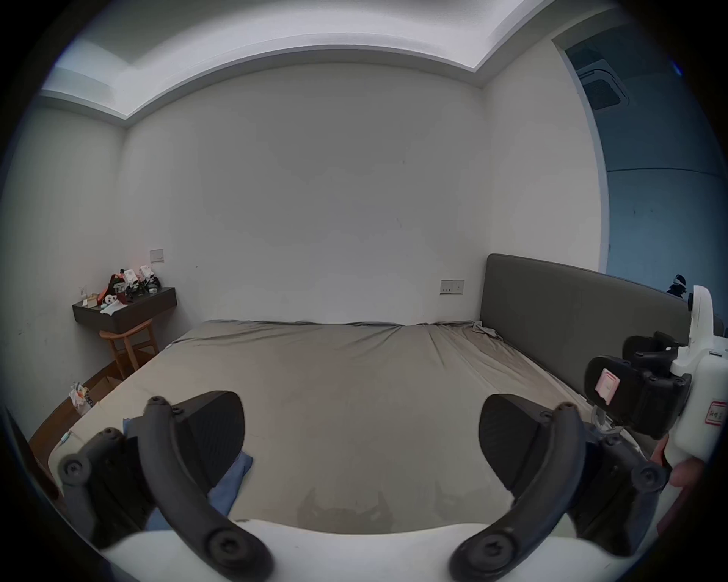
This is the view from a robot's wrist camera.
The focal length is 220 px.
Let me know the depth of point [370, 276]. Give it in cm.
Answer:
132.9 centimeters
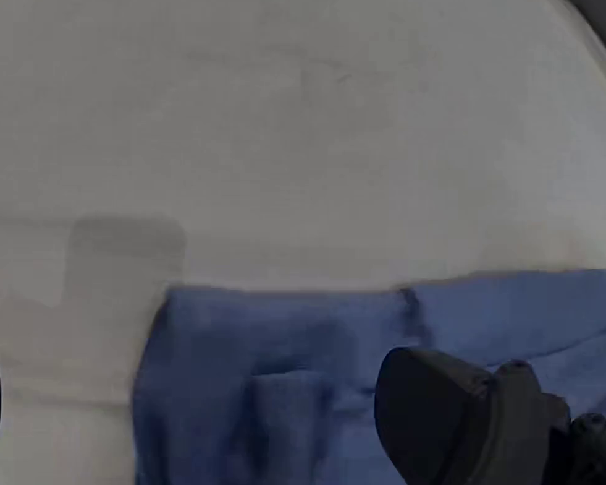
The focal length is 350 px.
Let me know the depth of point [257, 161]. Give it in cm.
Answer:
18.6 centimeters
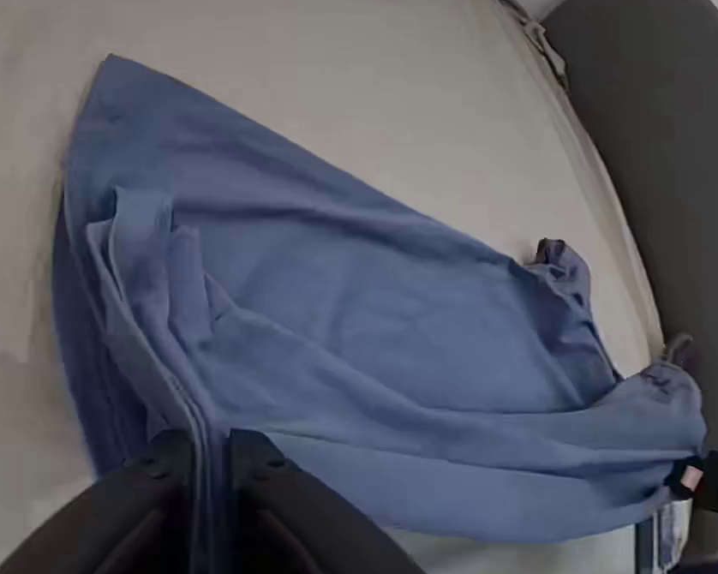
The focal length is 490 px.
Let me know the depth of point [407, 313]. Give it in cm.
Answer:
36.6 centimeters
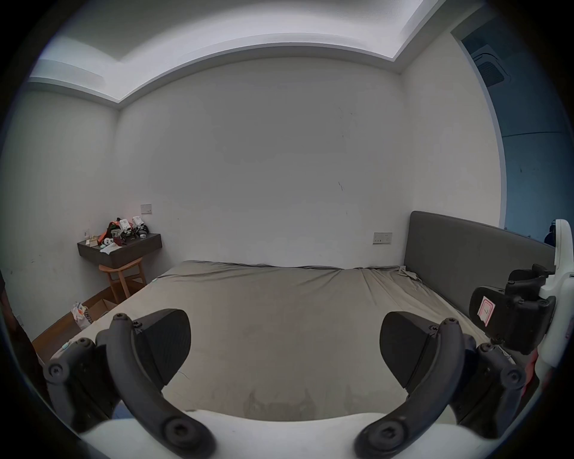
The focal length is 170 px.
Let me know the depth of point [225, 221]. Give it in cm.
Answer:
130.4 centimeters
